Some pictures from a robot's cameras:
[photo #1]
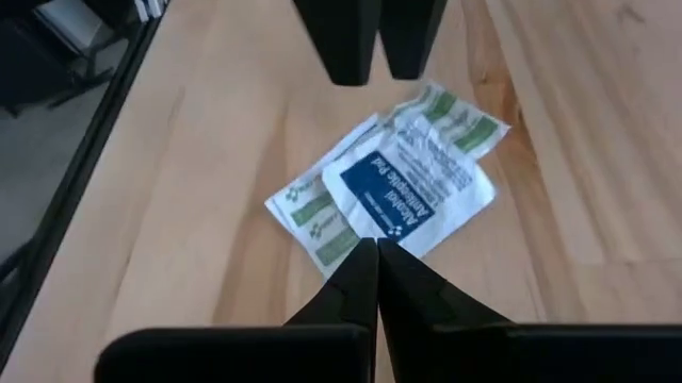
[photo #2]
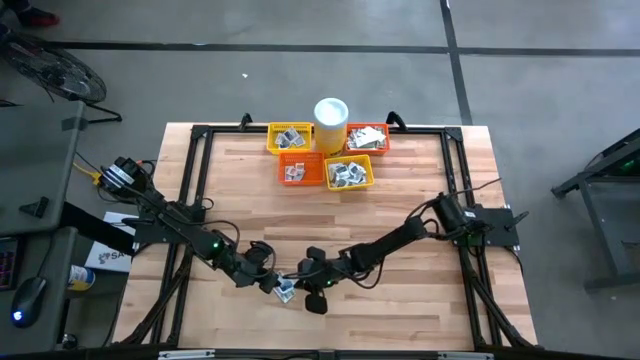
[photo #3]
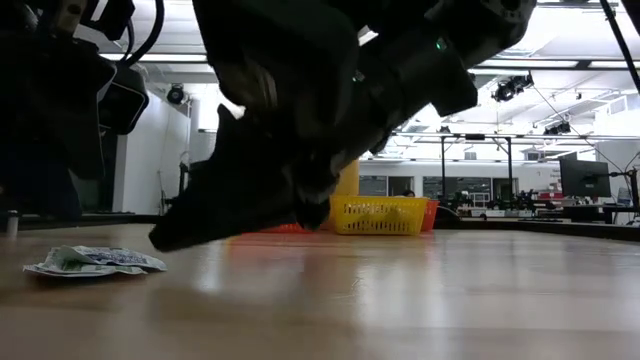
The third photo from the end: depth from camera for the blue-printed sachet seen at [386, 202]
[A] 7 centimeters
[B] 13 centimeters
[B]

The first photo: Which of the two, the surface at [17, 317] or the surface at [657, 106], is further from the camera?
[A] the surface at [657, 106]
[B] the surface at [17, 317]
[B]

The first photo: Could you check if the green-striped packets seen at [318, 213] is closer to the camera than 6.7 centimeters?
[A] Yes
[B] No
[B]

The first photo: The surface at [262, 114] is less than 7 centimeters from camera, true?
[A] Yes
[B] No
[B]

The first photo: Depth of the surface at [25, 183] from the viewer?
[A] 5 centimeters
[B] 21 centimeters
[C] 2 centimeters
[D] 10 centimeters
[B]

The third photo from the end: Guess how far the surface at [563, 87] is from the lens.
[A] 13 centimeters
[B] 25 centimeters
[A]

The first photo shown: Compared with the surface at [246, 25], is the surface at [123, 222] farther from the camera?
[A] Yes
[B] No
[B]

